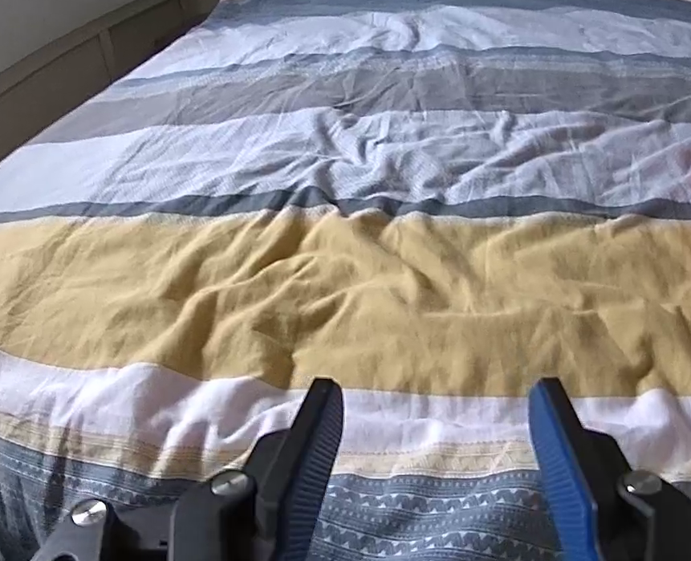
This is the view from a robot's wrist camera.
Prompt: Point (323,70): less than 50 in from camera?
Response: Yes.

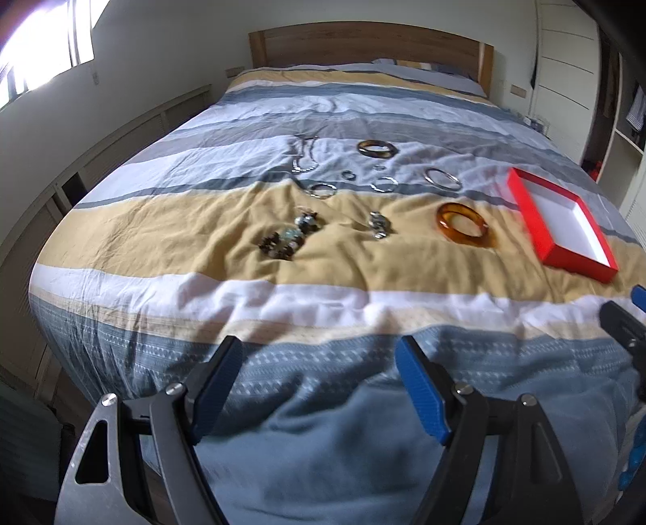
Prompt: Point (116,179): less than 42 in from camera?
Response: Yes.

